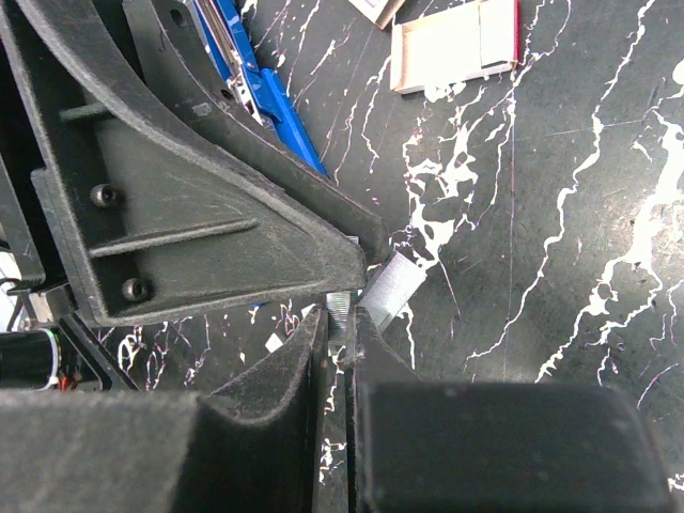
What is the distance between the surface at (102, 166) and the surface at (379, 73), measured point to point? Measure in cm. Roughly is fine. Format: JSON
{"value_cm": 20}

the depth at the surface at (372, 180)? Measure in cm. Roughly is fine. Format: JSON
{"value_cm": 29}

Which is the closer of the two, the surface at (156, 469) or the surface at (102, 166)? Format: JSON
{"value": "surface at (156, 469)"}

Need to know if the surface at (469, 473) is further from the camera than the surface at (379, 73). Format: JSON
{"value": false}

How much is the distance from the surface at (372, 180) to the surface at (457, 436)? Measure in cm. Roughly is fine. Format: JSON
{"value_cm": 26}

Identify whichever of the surface at (457, 436) and the surface at (573, 284) lies farther from the camera. Format: JSON
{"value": "surface at (573, 284)"}

